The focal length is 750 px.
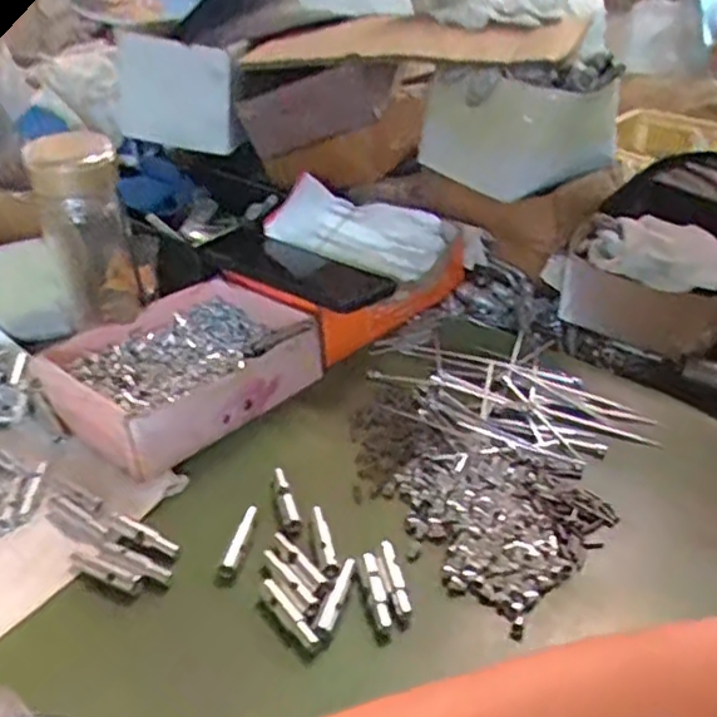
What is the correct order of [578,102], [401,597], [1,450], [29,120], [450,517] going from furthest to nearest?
[29,120], [578,102], [1,450], [450,517], [401,597]

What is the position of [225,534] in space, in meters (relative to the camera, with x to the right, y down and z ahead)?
(-0.084, 0.111, 0.472)

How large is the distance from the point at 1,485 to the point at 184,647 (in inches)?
7.56

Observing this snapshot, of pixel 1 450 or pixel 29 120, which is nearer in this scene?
pixel 1 450

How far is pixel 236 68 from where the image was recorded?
699mm

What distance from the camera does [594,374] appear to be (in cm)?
59.4

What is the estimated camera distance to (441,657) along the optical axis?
16.18 inches

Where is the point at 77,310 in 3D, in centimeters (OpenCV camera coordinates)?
(-23.6, -4.1, 62.8)

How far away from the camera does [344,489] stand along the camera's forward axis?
504 millimetres

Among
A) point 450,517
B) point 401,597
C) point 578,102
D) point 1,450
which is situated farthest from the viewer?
point 578,102

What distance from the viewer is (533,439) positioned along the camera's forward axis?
0.540m

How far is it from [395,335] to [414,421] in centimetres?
12.9

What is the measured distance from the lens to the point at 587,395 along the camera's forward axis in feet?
1.873

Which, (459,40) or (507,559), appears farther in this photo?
(459,40)

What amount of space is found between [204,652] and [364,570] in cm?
10.0

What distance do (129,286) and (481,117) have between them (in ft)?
1.075

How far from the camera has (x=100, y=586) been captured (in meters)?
0.442

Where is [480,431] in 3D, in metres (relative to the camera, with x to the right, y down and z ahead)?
(0.086, 0.051, 0.525)

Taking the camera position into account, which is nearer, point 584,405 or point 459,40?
point 584,405

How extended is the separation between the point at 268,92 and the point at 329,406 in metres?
0.320

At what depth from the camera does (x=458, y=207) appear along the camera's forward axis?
734 mm

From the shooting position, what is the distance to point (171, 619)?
0.428 meters

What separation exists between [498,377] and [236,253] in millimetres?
301
